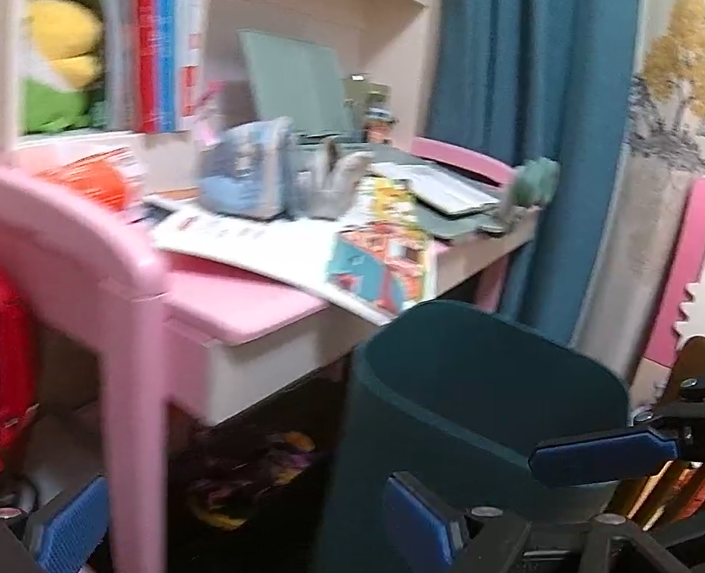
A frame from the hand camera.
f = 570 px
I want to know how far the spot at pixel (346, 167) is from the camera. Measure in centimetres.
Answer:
61.6
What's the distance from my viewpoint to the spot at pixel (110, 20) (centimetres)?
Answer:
60.9
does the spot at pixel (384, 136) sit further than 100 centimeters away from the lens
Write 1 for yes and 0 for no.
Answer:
1
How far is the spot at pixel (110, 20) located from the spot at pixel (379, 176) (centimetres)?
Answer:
44.4
